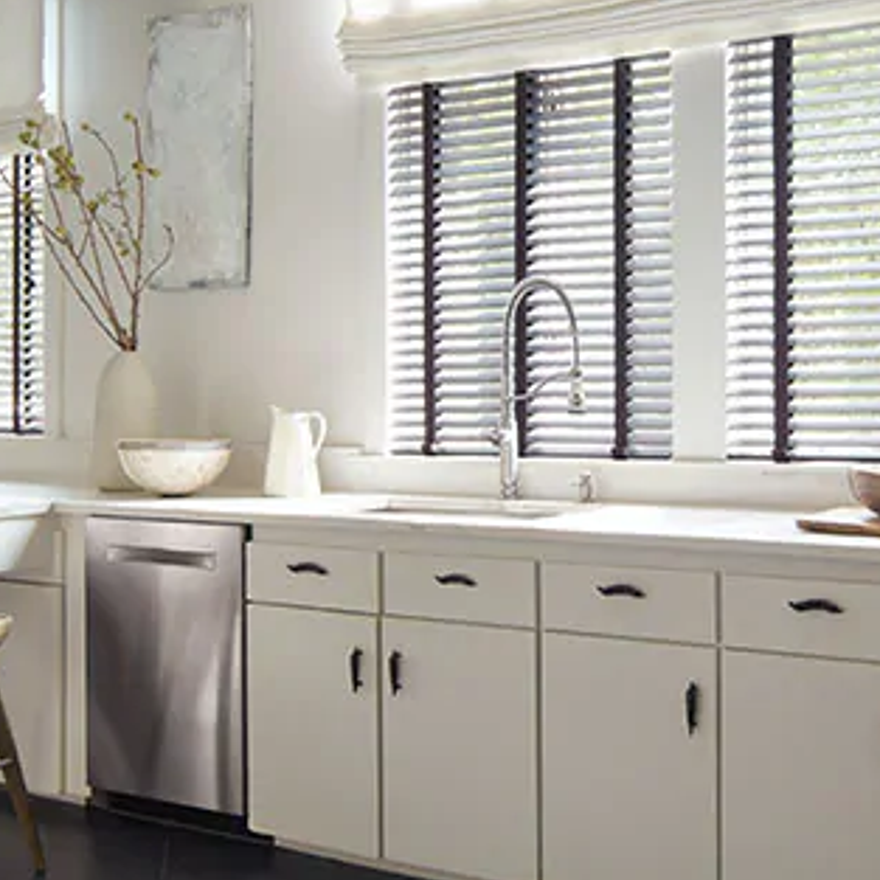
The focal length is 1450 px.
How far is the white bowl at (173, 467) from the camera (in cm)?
423.4
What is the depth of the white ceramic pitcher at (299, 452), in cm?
418.4
